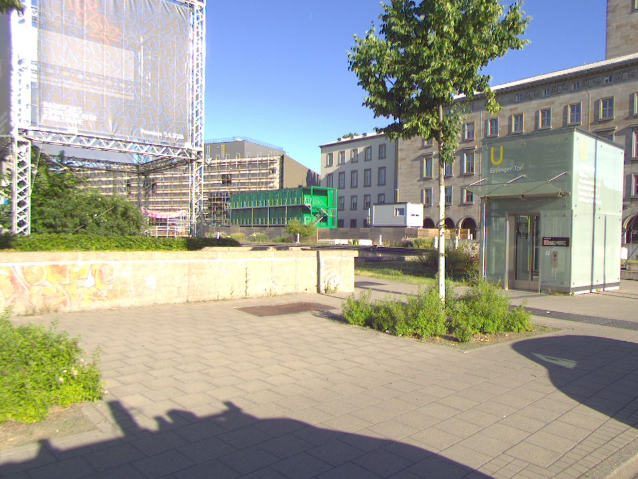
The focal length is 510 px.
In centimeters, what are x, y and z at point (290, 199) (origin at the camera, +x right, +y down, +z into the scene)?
(-431, -587, 7905)

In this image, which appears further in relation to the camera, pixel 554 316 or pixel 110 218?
pixel 110 218

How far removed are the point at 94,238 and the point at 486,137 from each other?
37.0 ft

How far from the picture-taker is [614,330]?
7809mm

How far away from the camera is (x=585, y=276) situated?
13.2 metres

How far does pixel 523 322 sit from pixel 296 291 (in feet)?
16.4

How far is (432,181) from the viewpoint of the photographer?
72960 mm

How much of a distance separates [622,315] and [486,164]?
677 centimetres

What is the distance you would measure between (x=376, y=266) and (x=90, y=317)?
1271 cm

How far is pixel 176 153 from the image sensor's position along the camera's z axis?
16391 mm

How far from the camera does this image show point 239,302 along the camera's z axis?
9530mm

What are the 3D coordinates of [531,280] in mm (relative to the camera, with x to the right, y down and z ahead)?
(6070, 1117, 14257)

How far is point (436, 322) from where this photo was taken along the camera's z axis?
23.4ft

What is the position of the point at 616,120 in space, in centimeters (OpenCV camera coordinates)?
(3196, -1232, 5318)

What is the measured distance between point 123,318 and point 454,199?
6603 centimetres

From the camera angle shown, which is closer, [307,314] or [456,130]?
[456,130]

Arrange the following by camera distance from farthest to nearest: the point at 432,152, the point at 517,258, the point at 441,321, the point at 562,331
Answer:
1. the point at 432,152
2. the point at 517,258
3. the point at 562,331
4. the point at 441,321

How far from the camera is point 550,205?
13.4 m

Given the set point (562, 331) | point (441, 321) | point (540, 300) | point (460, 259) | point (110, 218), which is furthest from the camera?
point (460, 259)

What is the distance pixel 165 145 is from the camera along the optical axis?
16319 mm

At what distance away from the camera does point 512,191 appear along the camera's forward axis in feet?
46.1

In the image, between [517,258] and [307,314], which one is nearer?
[307,314]

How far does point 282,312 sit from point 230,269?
2.03m
